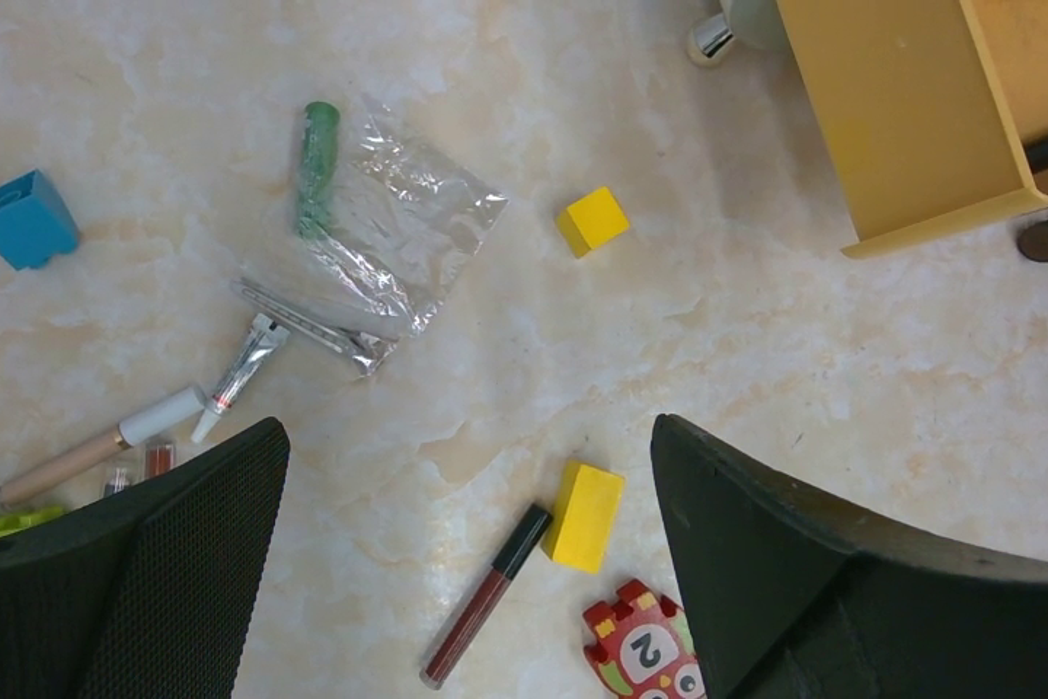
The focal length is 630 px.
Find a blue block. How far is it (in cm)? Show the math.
Pixel: (24, 219)
Edges: (3, 185), (43, 265)
Size in pixels = √((43 - 3)² + (265 - 185)²) = 89 px
Actual size ≈ 4.5 cm
Distance = focal length · actual size / size in pixels = 630 · 4.5 / 89 = 31.9 cm
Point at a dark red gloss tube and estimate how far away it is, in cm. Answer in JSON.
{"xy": [482, 600], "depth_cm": 31.5}
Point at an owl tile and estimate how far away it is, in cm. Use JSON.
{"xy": [639, 648], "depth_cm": 31.5}
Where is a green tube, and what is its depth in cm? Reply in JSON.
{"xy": [315, 160], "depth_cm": 31.7}
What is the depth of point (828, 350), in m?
0.355
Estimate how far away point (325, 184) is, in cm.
31.9
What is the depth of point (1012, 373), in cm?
36.5
